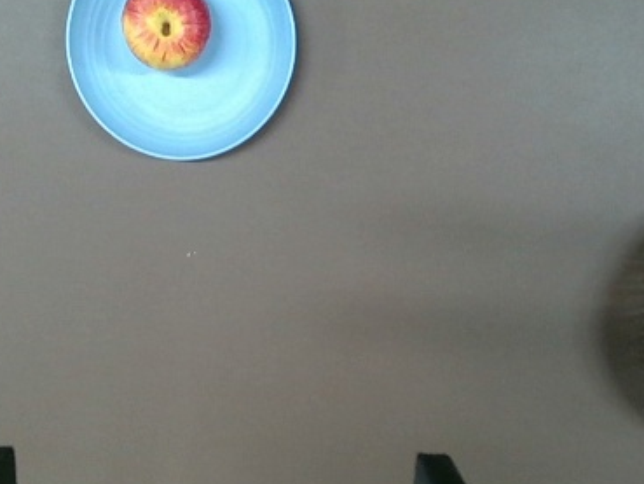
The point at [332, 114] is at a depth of 61.4 centimetres.
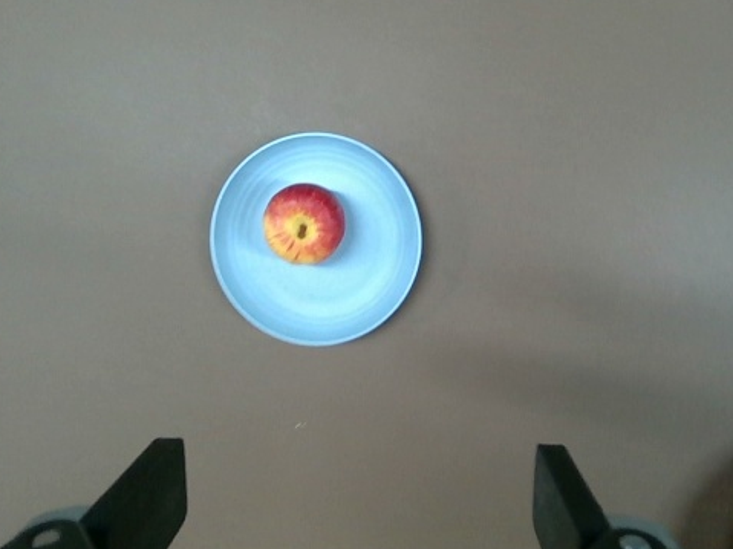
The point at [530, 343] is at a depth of 57.3 centimetres.
